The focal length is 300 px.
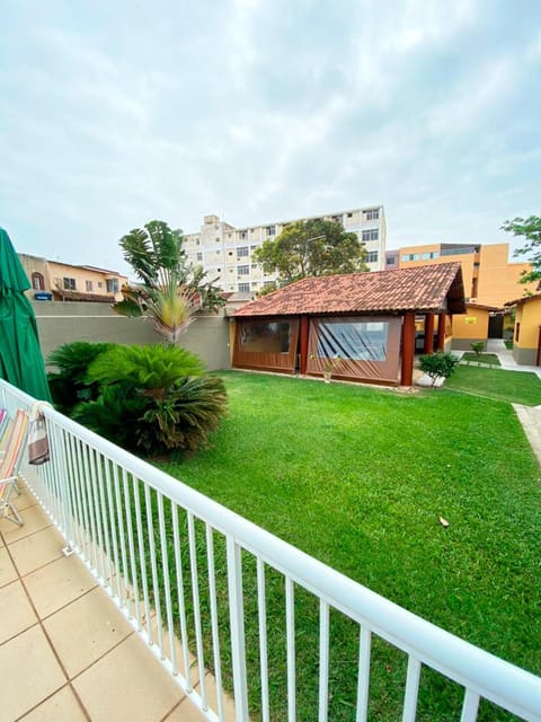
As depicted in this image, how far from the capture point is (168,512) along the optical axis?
3461mm

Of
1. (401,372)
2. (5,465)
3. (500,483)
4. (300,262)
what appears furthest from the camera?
(300,262)

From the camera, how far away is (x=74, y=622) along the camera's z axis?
192 cm

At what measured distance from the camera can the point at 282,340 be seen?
12.9 metres

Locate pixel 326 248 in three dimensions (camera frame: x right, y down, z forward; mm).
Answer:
(4630, -9306, 25078)

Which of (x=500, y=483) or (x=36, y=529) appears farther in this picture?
(x=500, y=483)

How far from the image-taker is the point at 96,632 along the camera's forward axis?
1.86 metres

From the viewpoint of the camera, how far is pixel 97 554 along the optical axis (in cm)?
216

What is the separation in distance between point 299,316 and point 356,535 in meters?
9.67

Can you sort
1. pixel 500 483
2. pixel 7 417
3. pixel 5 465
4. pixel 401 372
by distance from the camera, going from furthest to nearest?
pixel 401 372 > pixel 500 483 > pixel 7 417 > pixel 5 465

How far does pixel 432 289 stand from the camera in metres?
9.91

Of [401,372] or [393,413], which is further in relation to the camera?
[401,372]

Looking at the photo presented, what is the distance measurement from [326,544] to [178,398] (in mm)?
2810

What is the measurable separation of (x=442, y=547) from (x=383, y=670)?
1.40 meters

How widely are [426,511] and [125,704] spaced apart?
10.1 feet

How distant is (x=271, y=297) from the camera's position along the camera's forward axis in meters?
14.8

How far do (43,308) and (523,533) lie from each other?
392 inches

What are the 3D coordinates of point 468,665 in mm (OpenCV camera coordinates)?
(399, 612, 609)

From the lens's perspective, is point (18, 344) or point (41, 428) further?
point (18, 344)

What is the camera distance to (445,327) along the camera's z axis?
16625 millimetres

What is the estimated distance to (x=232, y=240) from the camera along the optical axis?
5191 cm

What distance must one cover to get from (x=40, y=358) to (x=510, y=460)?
712 cm

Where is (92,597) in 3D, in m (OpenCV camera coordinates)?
(-1.24, 1.65, 2.11)
